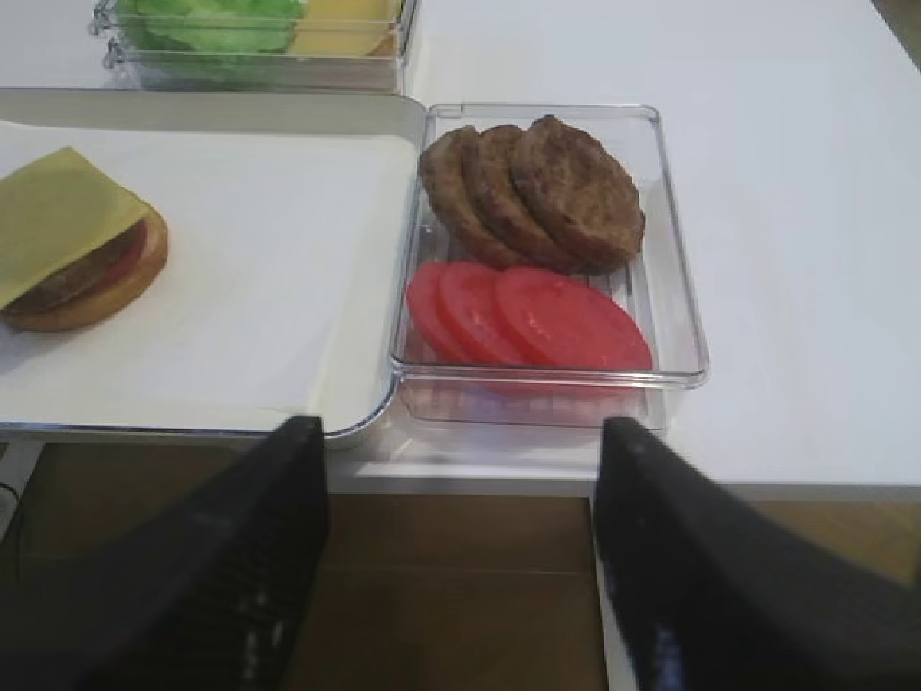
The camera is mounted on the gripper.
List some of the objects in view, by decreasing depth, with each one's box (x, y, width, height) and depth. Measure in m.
yellow cheese slice: [288, 0, 113, 56], 0.480 m
clear plastic tray: [91, 0, 329, 94], 0.454 m
clear plastic tray: [391, 104, 317, 325], 0.380 m
brown burger patty: [511, 115, 134, 156], 0.374 m
red tomato slice: [92, 222, 55, 70], 0.369 m
white cutting board: [0, 121, 416, 308], 0.366 m
yellow cheese slice: [0, 147, 147, 161], 0.363 m
brown burger patty: [420, 127, 112, 142], 0.359 m
brown burger patty: [462, 125, 122, 149], 0.350 m
brown burger patty: [3, 222, 139, 92], 0.346 m
red tomato slice: [495, 268, 157, 102], 0.331 m
red tomato slice: [406, 262, 66, 101], 0.320 m
red tomato slice: [439, 262, 89, 102], 0.318 m

